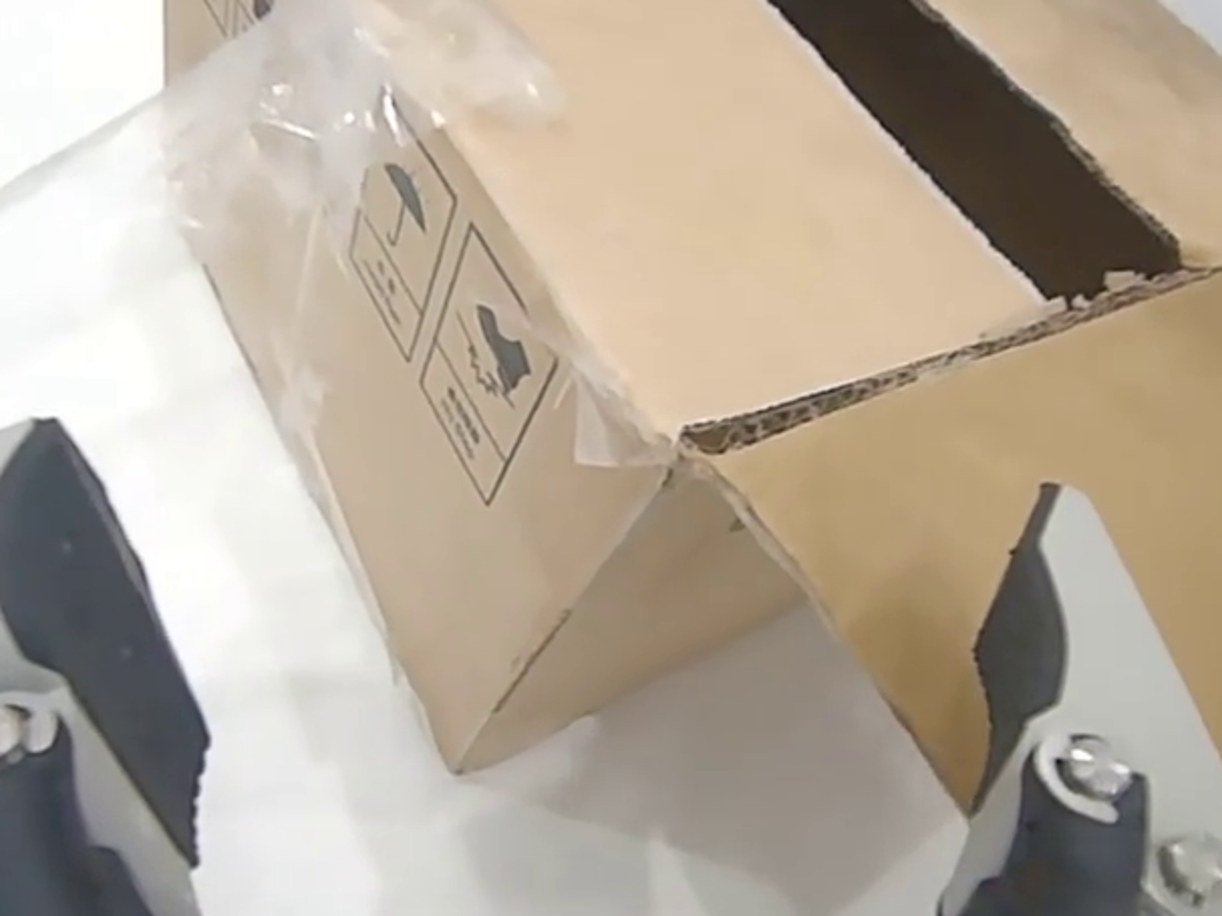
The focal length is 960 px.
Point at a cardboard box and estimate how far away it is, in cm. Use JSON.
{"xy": [745, 202], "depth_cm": 18.8}
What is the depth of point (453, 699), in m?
0.251
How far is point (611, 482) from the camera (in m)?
0.167
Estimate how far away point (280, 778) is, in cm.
25.4
